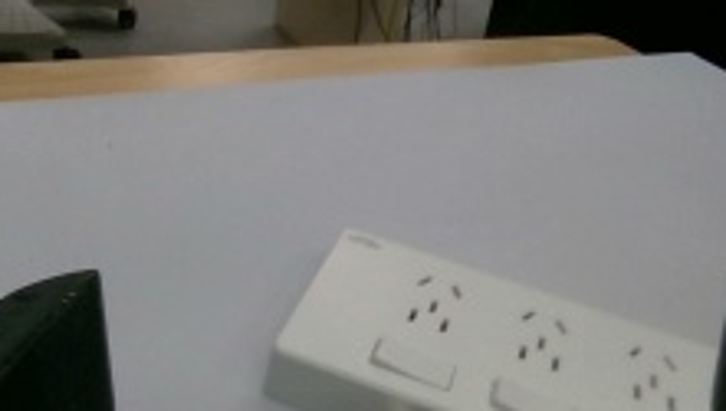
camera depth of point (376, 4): 1.73 m
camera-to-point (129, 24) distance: 2.00 m
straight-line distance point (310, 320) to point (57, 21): 1.93 m
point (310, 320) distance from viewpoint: 0.26 m
